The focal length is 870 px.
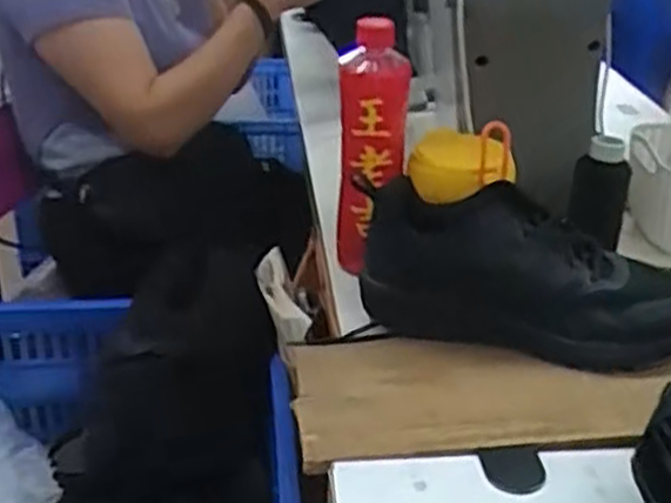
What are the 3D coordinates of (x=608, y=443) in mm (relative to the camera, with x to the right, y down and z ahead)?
(184, 130, 581)

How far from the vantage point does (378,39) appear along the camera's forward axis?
2.408ft

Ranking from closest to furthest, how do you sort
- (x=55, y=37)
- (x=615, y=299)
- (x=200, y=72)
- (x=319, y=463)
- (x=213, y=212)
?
1. (x=319, y=463)
2. (x=615, y=299)
3. (x=55, y=37)
4. (x=200, y=72)
5. (x=213, y=212)

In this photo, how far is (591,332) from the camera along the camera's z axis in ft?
2.17

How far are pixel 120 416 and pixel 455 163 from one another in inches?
16.87

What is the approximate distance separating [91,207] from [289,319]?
1.689 ft

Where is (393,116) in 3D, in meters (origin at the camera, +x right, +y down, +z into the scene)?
(0.049, -0.114, 0.741)

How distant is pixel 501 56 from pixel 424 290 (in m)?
0.25

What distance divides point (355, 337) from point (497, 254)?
13.6cm

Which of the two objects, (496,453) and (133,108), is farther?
(133,108)

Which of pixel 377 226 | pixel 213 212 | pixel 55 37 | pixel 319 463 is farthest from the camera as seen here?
pixel 213 212

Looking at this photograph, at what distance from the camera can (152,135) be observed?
1227 millimetres

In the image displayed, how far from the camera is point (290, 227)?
125.3 centimetres

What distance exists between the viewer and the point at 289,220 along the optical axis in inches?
48.94

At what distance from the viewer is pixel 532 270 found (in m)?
0.67

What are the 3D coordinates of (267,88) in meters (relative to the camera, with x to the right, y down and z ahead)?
(-0.154, -0.371, 2.015)

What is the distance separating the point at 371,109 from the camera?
728mm

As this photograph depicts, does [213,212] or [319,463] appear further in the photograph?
[213,212]

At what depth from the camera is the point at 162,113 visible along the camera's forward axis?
45.76 inches

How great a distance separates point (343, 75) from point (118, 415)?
41.6cm

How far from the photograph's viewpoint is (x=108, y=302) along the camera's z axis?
1.05 metres

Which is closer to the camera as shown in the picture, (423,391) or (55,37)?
(423,391)

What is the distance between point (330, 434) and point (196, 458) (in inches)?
12.68
